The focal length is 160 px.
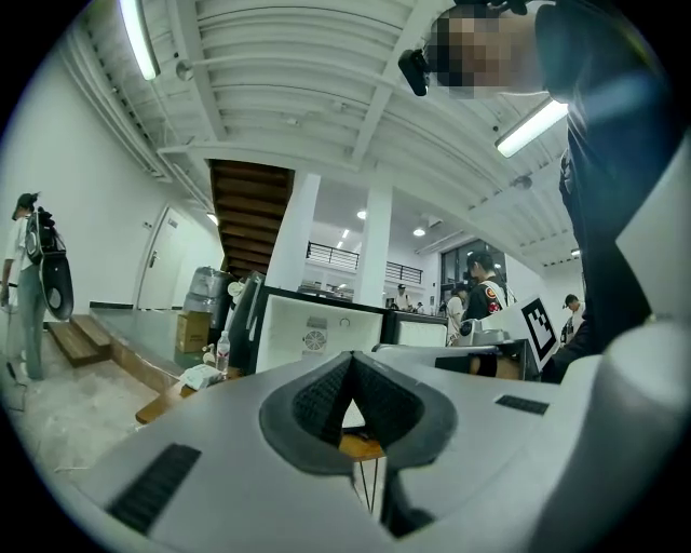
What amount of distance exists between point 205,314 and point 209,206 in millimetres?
2528

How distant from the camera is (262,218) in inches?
96.86

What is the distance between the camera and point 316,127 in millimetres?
1415

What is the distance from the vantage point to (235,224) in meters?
2.498

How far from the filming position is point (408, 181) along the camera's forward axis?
1.848m

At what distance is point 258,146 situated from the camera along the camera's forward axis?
1457 millimetres

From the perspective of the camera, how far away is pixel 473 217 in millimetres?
2101

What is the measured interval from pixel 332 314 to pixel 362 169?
1.775 meters

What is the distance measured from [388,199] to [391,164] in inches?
21.37

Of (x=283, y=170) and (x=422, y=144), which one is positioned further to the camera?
(x=283, y=170)

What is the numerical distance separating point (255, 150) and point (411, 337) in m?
2.312

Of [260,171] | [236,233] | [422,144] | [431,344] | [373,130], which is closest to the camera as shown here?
[431,344]

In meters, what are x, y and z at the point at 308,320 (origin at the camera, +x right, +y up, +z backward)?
(-0.175, -0.203, -0.691)

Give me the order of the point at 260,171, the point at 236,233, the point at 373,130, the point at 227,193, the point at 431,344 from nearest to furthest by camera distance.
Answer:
1. the point at 431,344
2. the point at 373,130
3. the point at 260,171
4. the point at 227,193
5. the point at 236,233

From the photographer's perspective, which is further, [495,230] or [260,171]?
[495,230]

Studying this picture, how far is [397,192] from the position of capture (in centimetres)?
187.0

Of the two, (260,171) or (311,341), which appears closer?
(311,341)

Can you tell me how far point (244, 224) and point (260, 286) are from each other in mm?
1705

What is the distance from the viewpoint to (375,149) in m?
1.617

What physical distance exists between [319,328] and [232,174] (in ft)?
8.640

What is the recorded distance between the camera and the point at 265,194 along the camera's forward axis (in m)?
2.148

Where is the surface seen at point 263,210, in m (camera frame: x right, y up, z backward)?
(-1.313, 1.004, -2.288)

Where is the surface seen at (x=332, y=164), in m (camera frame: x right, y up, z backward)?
(-0.182, 1.243, -1.641)
